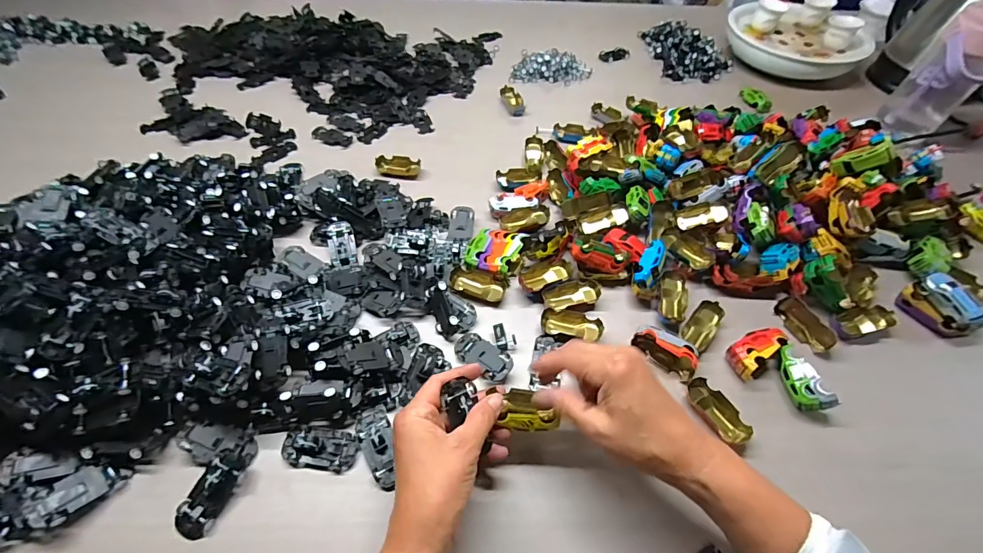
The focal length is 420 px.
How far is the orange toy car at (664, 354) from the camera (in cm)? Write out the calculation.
Opposite edges: (635, 333), (695, 371)
Actual span: about 7.3 cm
Span in the image = sqrt((695 - 635)^2 + (371 - 333)^2) = 71 px
Depth = focal length * actual span / span in the image = 420 * 7.3 / 71 = 43.2 cm
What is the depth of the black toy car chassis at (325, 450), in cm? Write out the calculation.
Opposite edges: (283, 443), (357, 453)
Actual span: about 6.6 cm
Span in the image = sqrt((357 - 283)^2 + (453 - 443)^2) = 75 px
Depth = focal length * actual span / span in the image = 420 * 6.6 / 75 = 37.0 cm
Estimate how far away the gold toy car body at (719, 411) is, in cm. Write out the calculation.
Opposite edges: (689, 381), (747, 442)
Actual span: about 8.0 cm
Span in the image = sqrt((747 - 689)^2 + (442 - 381)^2) = 84 px
Depth = focal length * actual span / span in the image = 420 * 8.0 / 84 = 40.0 cm
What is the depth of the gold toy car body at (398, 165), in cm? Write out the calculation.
Opposite edges: (374, 165), (421, 168)
Actual span: about 6.7 cm
Span in the image = sqrt((421 - 374)^2 + (168 - 165)^2) = 47 px
Depth = focal length * actual span / span in the image = 420 * 6.7 / 47 = 59.9 cm
